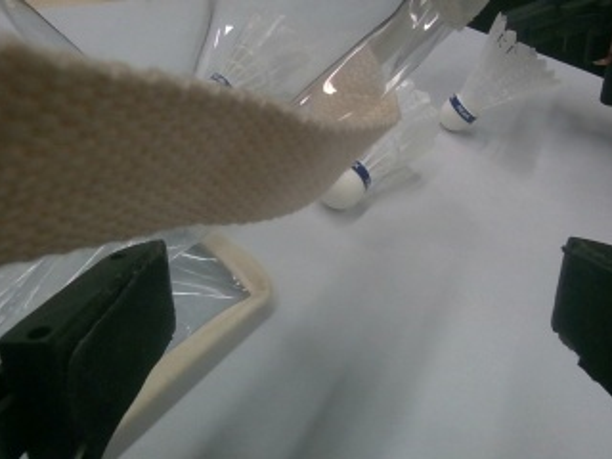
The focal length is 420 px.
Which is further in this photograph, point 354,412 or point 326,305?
point 326,305

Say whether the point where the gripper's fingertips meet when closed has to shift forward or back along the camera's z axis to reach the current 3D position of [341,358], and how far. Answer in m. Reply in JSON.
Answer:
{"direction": "forward", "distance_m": 0.053}

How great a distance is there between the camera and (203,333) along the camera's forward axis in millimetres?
153

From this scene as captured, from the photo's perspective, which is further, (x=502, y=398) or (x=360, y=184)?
(x=360, y=184)

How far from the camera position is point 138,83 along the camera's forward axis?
0.121ft

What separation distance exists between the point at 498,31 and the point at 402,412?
294mm

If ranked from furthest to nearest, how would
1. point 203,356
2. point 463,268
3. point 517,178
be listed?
point 517,178, point 463,268, point 203,356

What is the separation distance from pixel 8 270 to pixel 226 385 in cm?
9.4

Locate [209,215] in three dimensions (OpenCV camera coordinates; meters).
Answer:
(-0.015, -0.002, 0.066)

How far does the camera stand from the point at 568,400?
170 mm

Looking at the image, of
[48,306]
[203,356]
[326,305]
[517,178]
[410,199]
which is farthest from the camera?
[517,178]

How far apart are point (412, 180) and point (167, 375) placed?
0.615 feet

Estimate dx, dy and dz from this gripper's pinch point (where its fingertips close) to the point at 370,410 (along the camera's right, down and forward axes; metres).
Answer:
(0.010, 0.060, 0.040)

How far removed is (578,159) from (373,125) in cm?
33.0

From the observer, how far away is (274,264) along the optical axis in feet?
0.641

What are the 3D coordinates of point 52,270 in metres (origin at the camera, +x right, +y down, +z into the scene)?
(-0.098, 0.016, 0.163)

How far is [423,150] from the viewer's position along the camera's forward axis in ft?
0.824

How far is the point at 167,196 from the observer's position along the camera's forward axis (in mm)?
55

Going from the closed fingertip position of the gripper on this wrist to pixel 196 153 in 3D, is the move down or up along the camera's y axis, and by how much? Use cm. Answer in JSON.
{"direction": "up", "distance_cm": 1.7}

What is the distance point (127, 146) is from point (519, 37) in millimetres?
357

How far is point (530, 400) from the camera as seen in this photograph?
0.167 metres

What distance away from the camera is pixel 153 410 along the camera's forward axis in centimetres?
13.6

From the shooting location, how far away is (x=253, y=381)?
6.03 inches

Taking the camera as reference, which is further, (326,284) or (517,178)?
(517,178)

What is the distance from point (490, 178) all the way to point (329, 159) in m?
0.245

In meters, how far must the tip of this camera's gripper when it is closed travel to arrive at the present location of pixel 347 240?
0.103

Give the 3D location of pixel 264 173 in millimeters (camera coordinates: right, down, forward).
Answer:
(-6, -9, 64)
